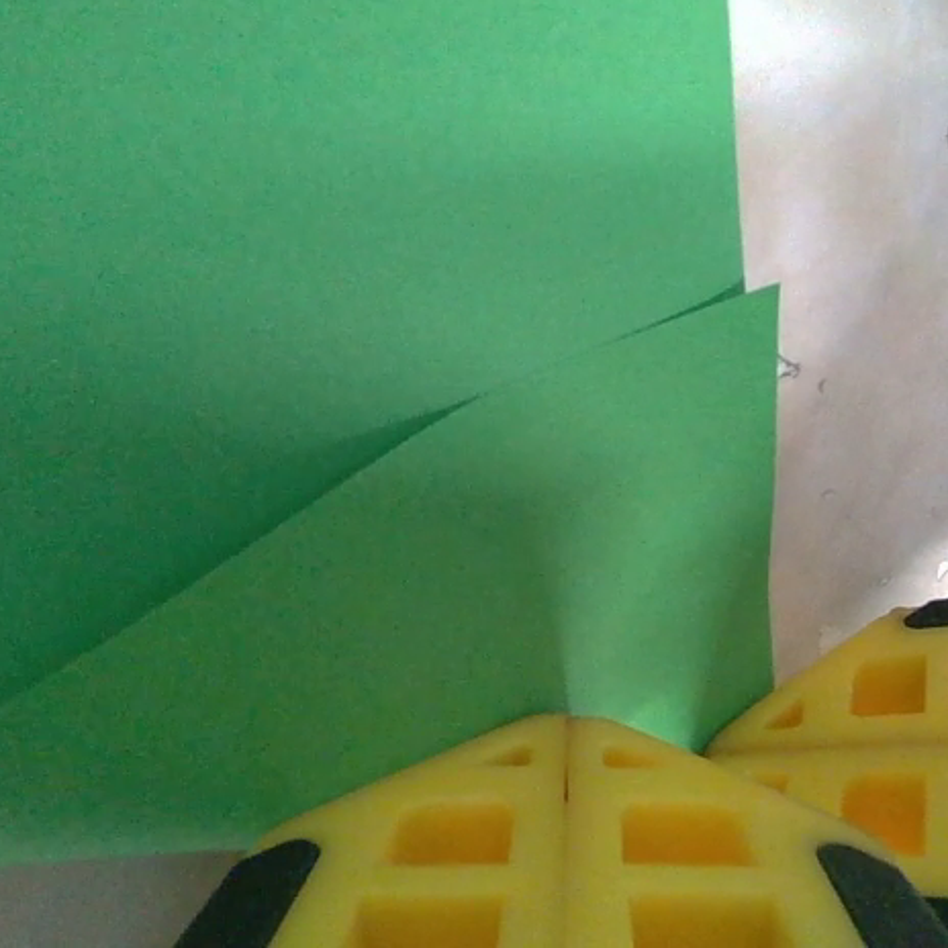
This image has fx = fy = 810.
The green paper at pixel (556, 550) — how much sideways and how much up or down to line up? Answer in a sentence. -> Relative to where the gripper currently aims, the green paper at pixel (556, 550) lies 0.1cm left and 2.7cm up.
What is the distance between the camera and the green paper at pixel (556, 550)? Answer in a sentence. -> Along the camera's viewing axis, the green paper at pixel (556, 550) is 8.5cm out.
